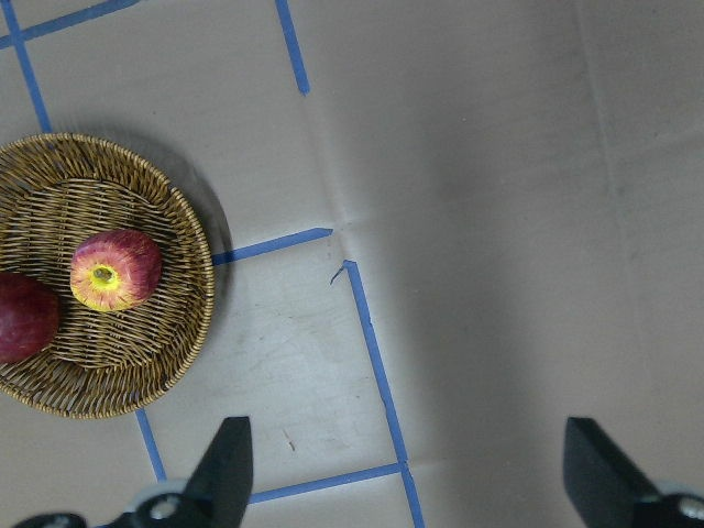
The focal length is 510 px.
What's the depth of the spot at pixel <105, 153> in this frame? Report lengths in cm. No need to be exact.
43 cm
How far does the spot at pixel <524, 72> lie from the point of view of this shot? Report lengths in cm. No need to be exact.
43 cm
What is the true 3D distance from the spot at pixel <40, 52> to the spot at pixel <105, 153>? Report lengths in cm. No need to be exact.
12 cm
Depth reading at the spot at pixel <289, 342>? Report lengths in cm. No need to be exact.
47 cm
